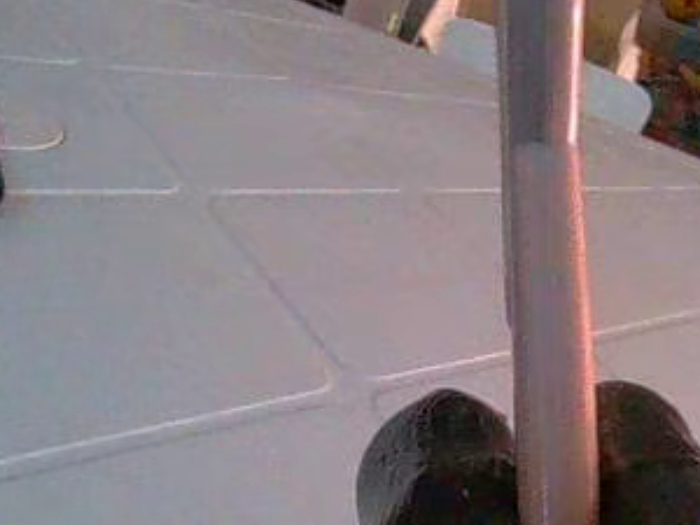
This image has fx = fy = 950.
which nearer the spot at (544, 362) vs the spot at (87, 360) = The spot at (544, 362).
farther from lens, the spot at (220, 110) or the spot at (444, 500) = The spot at (220, 110).
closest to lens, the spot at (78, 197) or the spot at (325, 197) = The spot at (78, 197).
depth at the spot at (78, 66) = 0.38 m.
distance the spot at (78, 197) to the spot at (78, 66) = 0.11 m.
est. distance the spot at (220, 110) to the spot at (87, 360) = 0.19 m.
